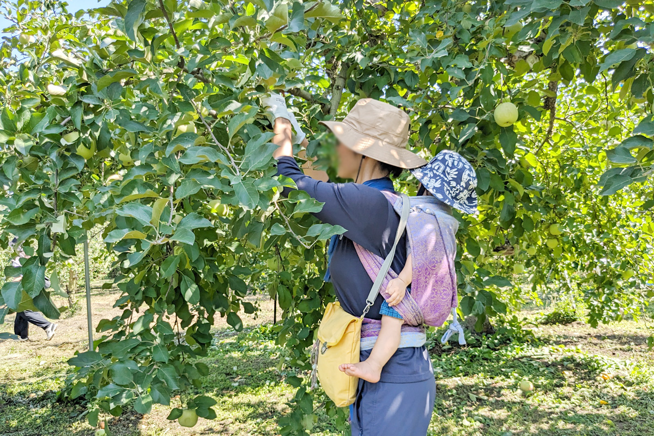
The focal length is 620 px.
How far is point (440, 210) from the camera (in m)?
1.88
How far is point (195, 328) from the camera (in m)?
2.40
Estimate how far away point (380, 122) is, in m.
1.91
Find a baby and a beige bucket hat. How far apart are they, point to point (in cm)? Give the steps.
Baby: pixel (448, 193), depth ≈ 184.9 cm
Beige bucket hat: pixel (376, 133), depth ≈ 191.3 cm
Difference across the image ≈ 28.4 cm
Depth difference = 191.3 − 184.9 = 6.4 cm
Distance = √(difference across the image² + depth difference²) = √(28.4² + 6.4²) = 29.1 cm
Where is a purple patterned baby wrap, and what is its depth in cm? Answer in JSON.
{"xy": [425, 268], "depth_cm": 179.0}
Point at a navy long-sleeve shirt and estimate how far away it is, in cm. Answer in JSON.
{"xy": [346, 262], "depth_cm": 187.5}
